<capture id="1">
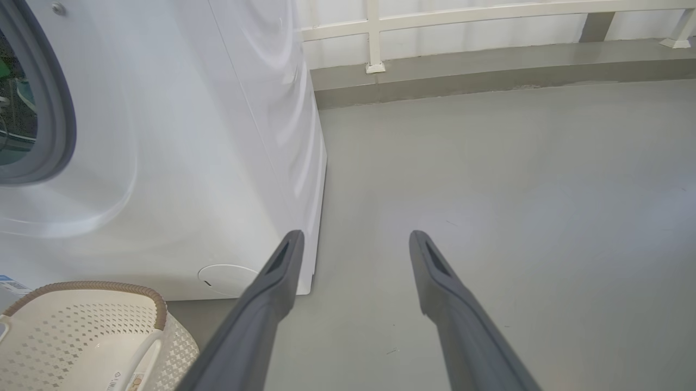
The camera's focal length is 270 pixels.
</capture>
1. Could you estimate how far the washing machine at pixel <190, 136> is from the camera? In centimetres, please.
I'd estimate 22.4 centimeters.
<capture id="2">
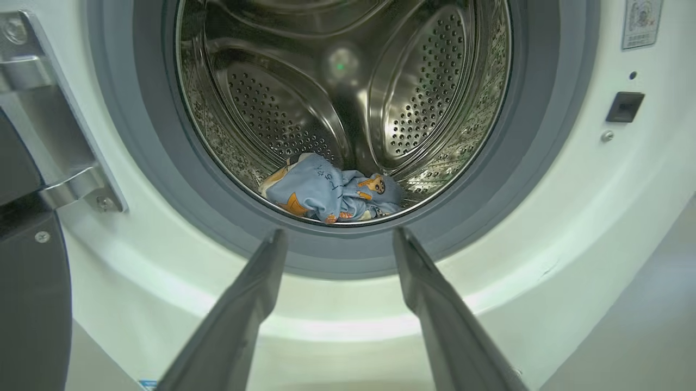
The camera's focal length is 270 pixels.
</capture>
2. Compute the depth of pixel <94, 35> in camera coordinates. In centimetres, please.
14.3 centimeters from the camera.
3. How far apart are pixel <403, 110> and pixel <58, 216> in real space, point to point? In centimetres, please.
roughly 51.5 centimeters
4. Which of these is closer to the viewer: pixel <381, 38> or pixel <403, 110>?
Pixel <381, 38>, it seems.
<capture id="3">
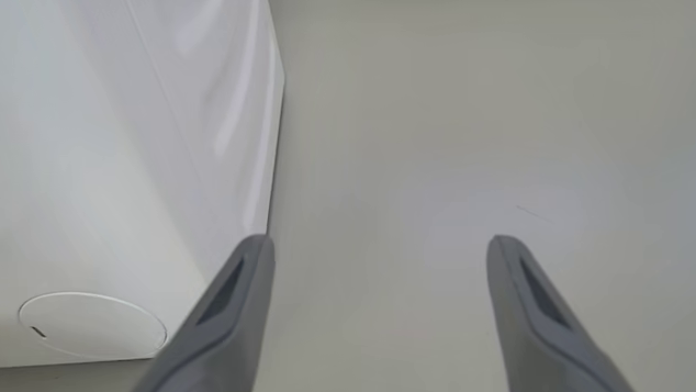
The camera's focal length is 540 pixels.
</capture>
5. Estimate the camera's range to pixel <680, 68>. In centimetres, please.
About 65.0 centimeters.
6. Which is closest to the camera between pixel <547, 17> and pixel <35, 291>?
pixel <35, 291>
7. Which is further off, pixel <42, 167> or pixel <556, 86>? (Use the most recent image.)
It's pixel <556, 86>.
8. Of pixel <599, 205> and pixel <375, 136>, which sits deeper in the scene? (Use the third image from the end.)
Pixel <375, 136> is the more distant one.
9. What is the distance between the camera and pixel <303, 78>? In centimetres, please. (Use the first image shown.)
Pixel <303, 78> sits about 49.2 centimeters away.
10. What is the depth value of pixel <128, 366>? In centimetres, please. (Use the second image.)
The depth is 28.8 centimeters.
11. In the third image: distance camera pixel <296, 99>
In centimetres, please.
That's 69.6 centimeters.
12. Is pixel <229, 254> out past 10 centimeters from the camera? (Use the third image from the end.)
yep
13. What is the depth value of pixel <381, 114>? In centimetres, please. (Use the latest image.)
65.7 centimeters from the camera.
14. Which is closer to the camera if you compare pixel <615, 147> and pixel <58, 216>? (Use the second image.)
That's pixel <58, 216>.
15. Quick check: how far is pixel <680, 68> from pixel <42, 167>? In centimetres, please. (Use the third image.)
69.9 centimeters
